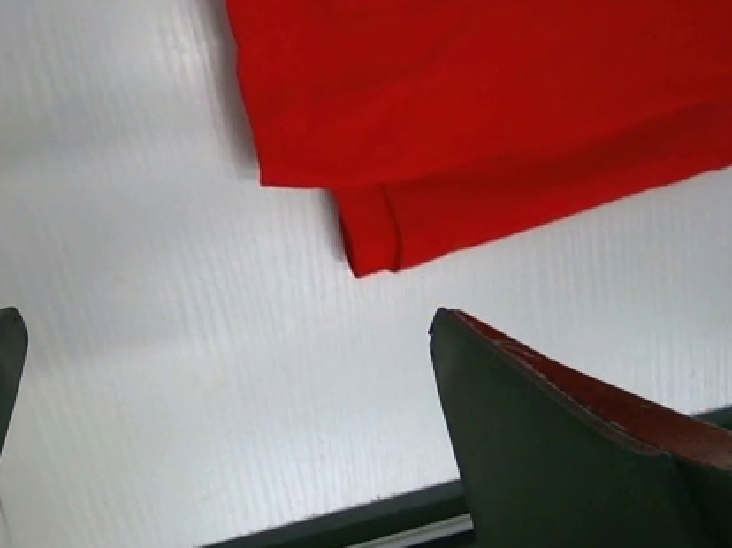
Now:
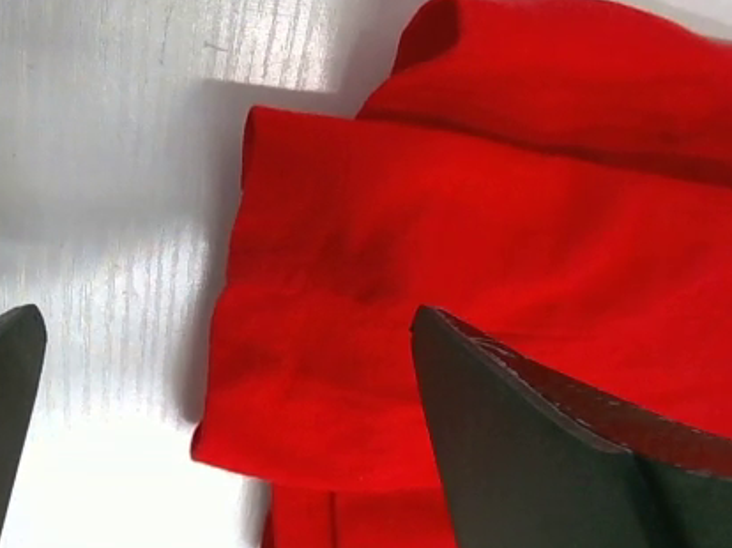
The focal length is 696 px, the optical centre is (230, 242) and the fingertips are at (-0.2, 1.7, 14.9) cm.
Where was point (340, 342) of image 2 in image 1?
[336, 53]
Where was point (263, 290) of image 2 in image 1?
[265, 40]
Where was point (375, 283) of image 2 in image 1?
out of view
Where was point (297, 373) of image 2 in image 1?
[314, 95]
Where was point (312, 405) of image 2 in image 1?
[335, 115]
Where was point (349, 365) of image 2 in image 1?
[349, 70]
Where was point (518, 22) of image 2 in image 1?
out of view
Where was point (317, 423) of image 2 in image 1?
[345, 127]
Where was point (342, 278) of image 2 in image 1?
[317, 3]
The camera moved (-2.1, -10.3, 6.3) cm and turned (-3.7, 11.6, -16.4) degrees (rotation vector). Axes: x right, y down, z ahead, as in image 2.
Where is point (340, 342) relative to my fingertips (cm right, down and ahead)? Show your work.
Same point in image 1: (336, 53)
Lens distortion: small
Corrected for the turn = (336, 53) rotated by (3.7, -11.6, 16.4) degrees = (252, 26)
Parallax in y = 26 − 342 = -316 px
Pixels from centre = 26 − 242 = -216 px
Depth = (focal length × move down − pixels from centre × move ahead) ÷ parallax = (696 × (-10.3) − (-216) × 6.3) ÷ (-316) = (-7168.8 − (-1360.8)) ÷ (-316) = -5808 ÷ (-316) = 18.4 cm
Right of the camera = (x − centre x) × depth ÷ focal length = (340 − 230) × 18.4 ÷ 696 = 2.9 cm
Down from the camera = (y − centre y) × depth ÷ focal length = (342 − 242) × 18.4 ÷ 696 = 2.6 cm
From the fingertips = (right, down, depth) − fingertips = (2.9, 2.6, 18.4) − (-0.2, 1.7, 14.9) = (3.1, 0.9, 3.5) cm
Would closing now pinch that exact spot? no
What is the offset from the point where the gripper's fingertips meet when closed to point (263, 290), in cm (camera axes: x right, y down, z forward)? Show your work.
Same point in image 1: (265, 40)
Lens distortion: small
Corrected for the turn = (265, 40) rotated by (3.7, -11.6, 16.4) degrees = (188, -11)
Parallax in y = -11 − 290 = -301 px
Pixels from centre = -11 − 242 = -253 px
Depth = (focal length × move down − pixels from centre × move ahead) ÷ parallax = (696 × (-10.3) − (-253) × 6.3) ÷ (-301) = (-7168.8 − (-1593.9)) ÷ (-301) = -5574.9 ÷ (-301) = 18.5 cm
Right of the camera = (x − centre x) × depth ÷ focal length = (263 − 230) × 18.5 ÷ 696 = 0.9 cm
Down from the camera = (y − centre y) × depth ÷ focal length = (290 − 242) × 18.5 ÷ 696 = 1.3 cm
From the fingertips = (right, down, depth) − fingertips = (0.9, 1.3, 18.5) − (-0.2, 1.7, 14.9) = (1.1, -0.4, 3.6) cm
Would closing now pinch that exact spot? no
